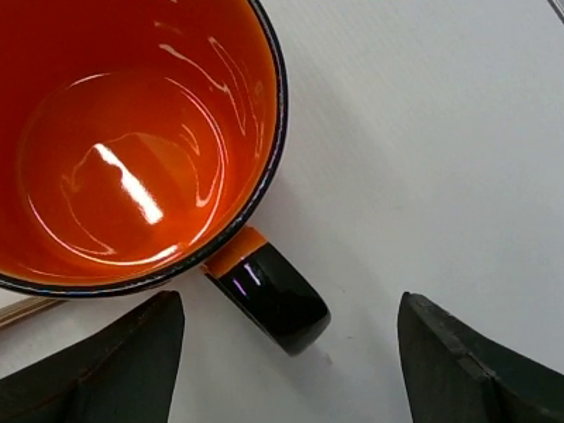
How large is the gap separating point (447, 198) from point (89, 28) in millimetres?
142

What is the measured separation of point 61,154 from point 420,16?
151 millimetres

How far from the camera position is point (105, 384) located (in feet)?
0.30

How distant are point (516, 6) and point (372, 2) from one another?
6.5 cm

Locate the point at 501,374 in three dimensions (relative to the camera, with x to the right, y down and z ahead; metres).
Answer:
(0.034, 0.026, 0.086)

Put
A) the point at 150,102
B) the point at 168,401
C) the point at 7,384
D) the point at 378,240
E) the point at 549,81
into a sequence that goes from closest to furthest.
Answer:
the point at 7,384
the point at 168,401
the point at 150,102
the point at 378,240
the point at 549,81

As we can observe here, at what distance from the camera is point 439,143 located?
0.729 feet

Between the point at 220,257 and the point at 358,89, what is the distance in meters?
0.12

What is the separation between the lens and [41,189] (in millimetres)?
180

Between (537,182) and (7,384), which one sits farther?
(537,182)

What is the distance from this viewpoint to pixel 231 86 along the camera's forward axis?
0.535 ft

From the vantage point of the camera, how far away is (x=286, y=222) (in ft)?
0.68

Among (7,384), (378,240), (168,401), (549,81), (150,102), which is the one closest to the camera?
(7,384)

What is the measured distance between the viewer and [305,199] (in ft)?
0.69

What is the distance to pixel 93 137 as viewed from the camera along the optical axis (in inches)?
7.33

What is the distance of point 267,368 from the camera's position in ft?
0.65

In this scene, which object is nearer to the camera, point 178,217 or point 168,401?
point 168,401

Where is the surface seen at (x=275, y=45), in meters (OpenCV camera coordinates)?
(-0.001, -0.038, 0.130)

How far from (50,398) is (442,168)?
0.18 metres

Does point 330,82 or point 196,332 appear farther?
point 330,82

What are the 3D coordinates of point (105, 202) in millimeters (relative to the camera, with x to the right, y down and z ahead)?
(-59, -3, 187)

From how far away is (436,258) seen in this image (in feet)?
0.70

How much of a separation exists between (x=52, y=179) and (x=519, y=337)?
182mm
